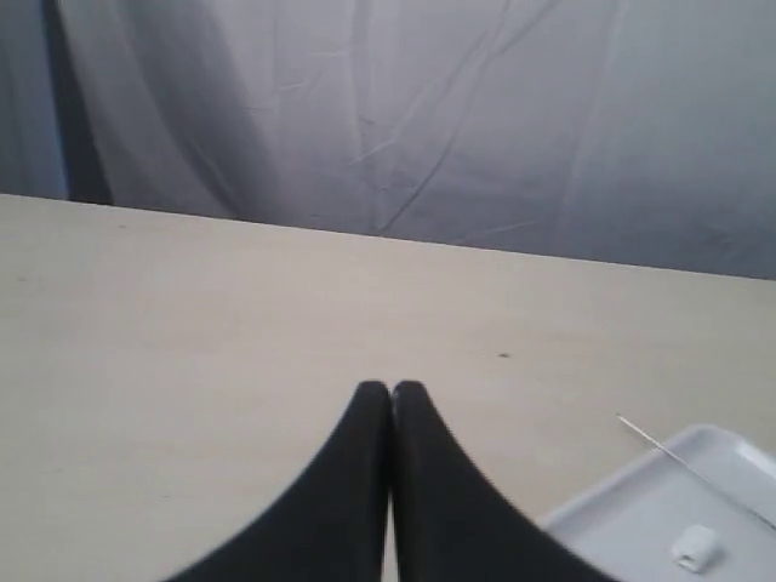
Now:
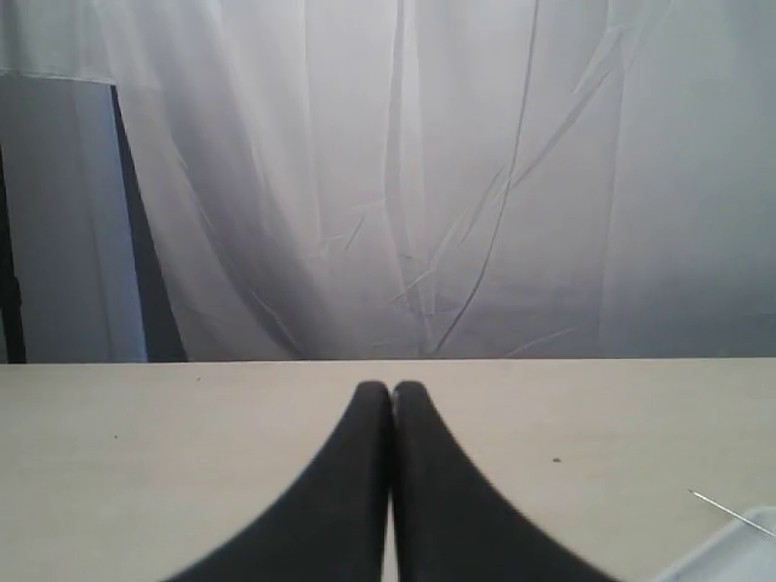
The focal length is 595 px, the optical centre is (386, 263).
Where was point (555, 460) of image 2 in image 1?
[499, 355]
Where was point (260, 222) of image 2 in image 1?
[203, 56]
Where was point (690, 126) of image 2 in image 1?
[696, 17]
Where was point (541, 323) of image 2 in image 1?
[497, 211]
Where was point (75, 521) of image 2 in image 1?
out of view
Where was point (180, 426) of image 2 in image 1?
[96, 278]
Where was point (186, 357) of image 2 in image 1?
[110, 197]
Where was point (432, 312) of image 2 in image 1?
[386, 186]
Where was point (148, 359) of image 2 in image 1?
[68, 195]
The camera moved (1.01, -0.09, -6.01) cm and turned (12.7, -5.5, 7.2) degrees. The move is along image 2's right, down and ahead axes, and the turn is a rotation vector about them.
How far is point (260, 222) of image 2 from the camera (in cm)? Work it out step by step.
In image 1: (203, 56)
Lens distortion: small
Without the rotation = (203, 56) rotated by (-12.7, 5.5, -7.2) degrees = (256, 217)
Shift in y = 217 - 222 = -5 px, too small to triangulate
Estimated depth ≈ 87.4 cm
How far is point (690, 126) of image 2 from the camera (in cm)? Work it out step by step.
In image 1: (696, 17)
Lens distortion: small
Without the rotation = (696, 17) rotated by (-12.7, 5.5, -7.2) degrees = (722, 113)
Shift in x = 722 - 690 = 32 px
Pixels from centre = 722 - 386 = 336 px
Depth = (focal length × move right - pixels from centre × move ahead) / shift = (595 × 1.01 - 336 × (-6.01)) / 32 = (600.95 - (-2019.36)) / 32 = 2620.31 / 32 = 81.9 cm
